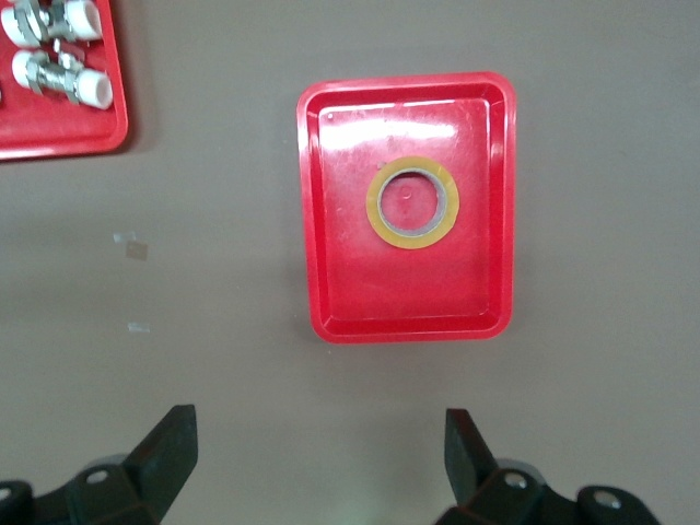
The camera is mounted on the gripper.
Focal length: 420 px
**If your backpack had only a little room left, which would be harder to squeeze in: the tray at [406, 296] or the roll?
[A] the roll
[B] the tray**
B

**If the roll and the tray at [406, 296] were moved into a crowded drawer, which would need the larger clear patch, the roll or the tray at [406, 296]?
[A] the roll
[B] the tray**
B

